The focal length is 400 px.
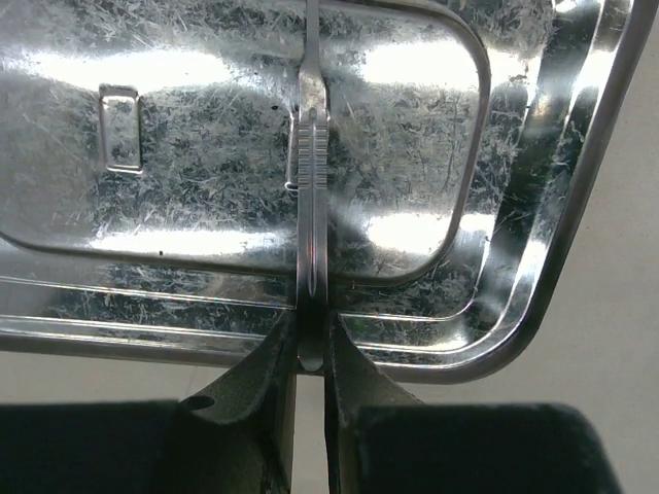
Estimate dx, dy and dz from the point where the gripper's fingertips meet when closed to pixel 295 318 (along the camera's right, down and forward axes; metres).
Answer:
(-0.006, -0.001, -0.009)

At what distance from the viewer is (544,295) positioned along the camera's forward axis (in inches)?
5.85

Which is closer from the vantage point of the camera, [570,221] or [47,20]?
[47,20]

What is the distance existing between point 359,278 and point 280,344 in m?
0.05

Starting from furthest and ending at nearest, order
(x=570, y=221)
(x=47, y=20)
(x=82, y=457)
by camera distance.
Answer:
(x=570, y=221)
(x=47, y=20)
(x=82, y=457)

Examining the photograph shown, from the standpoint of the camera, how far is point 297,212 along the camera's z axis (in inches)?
5.47

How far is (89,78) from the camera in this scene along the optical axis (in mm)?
122

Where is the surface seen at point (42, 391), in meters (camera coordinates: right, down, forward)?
(-0.122, 0.059, 0.165)

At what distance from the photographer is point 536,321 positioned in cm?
15.2

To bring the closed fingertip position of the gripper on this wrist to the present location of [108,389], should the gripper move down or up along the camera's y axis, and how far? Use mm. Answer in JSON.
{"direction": "down", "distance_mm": 34}

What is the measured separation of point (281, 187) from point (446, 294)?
0.07m

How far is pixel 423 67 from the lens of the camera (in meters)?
0.12

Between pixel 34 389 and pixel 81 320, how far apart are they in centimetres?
4.3

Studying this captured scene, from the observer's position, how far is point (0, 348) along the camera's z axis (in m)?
0.15

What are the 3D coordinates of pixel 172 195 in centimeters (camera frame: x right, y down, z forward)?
(-5.6, -1.9, 13.6)

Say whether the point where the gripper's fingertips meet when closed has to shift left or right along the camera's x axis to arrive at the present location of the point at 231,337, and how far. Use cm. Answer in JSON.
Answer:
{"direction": "left", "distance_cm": 3.3}

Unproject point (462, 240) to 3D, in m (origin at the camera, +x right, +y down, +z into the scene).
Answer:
(0.045, -0.004, 0.144)

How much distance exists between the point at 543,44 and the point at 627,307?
0.11 m

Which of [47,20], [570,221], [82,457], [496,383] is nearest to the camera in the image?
[82,457]

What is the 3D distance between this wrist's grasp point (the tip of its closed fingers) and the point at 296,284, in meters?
0.01

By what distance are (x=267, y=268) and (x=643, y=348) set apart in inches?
6.21

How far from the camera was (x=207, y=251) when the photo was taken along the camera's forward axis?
0.473 feet

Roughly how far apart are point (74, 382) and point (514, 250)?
0.598ft

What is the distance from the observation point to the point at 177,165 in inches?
5.20

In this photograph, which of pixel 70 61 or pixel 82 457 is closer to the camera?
pixel 82 457

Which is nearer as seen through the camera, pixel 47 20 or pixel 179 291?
pixel 47 20

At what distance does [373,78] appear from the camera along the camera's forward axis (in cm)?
12.3
